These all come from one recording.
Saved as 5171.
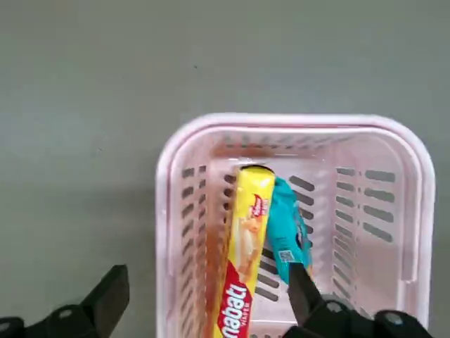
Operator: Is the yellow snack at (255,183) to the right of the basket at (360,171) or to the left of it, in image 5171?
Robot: Left.
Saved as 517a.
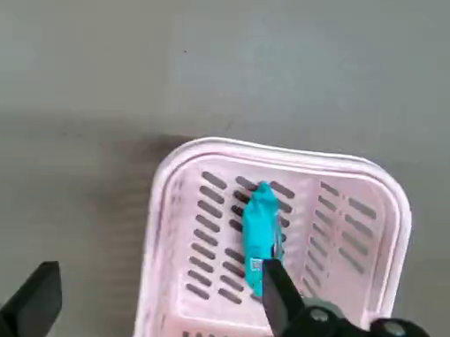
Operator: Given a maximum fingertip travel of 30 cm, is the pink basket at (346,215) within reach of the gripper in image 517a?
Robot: Yes.
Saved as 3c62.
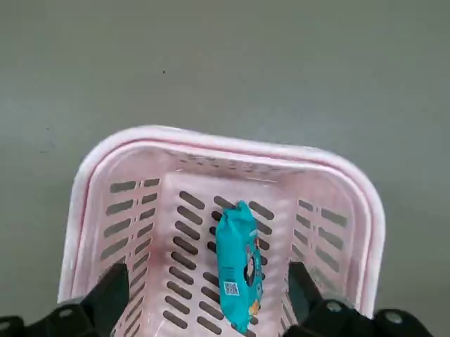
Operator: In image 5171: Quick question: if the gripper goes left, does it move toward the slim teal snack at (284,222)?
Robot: No.
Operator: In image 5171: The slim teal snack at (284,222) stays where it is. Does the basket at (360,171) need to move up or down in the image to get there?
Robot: Down.
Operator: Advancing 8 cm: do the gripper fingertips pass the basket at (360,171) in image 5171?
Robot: No.
